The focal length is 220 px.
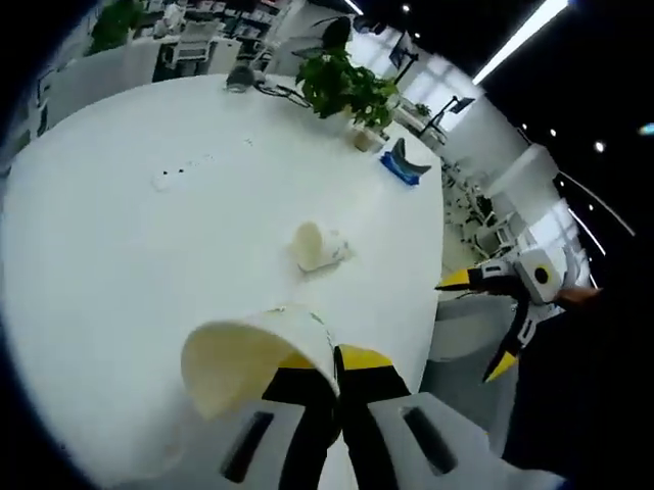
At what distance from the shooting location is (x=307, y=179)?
1.585ft

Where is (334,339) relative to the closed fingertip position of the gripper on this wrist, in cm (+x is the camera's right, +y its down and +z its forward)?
(0.6, 9.0, 17.5)

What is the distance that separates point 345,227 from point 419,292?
0.22 meters

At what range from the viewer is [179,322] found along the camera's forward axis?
0.21 metres

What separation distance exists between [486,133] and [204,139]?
540.1cm

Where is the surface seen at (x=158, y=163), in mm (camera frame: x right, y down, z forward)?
(-339, -158, 300)

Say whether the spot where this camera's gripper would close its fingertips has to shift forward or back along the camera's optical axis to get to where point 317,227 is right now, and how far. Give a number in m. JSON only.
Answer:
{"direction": "forward", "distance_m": 0.188}

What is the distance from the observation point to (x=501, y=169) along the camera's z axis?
11.819ft

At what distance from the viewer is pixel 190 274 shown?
9.71 inches

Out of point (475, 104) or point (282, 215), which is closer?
point (282, 215)

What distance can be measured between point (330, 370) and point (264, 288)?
24.1 centimetres

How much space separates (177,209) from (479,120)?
18.155 feet

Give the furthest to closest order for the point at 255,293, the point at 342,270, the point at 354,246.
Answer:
1. the point at 354,246
2. the point at 342,270
3. the point at 255,293

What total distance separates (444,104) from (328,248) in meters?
5.37

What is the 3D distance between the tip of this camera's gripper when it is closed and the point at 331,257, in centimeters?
20.3

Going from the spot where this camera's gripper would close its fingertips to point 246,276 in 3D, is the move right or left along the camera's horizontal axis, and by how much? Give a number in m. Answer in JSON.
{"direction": "left", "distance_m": 0.120}

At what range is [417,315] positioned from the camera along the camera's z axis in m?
0.41

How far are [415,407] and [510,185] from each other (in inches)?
211.91

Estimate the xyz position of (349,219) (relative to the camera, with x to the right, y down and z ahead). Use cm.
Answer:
(3.9, -5.4, 47.2)

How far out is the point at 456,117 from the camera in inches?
146.36

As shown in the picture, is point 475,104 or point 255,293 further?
point 475,104

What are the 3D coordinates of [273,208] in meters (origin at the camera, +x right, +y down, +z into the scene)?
(-0.108, -0.066, 0.384)

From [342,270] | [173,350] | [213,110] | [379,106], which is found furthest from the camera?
[379,106]

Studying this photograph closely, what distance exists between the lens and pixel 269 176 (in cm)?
42.8

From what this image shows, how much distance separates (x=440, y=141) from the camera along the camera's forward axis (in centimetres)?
278.5

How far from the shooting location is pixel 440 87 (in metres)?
3.54
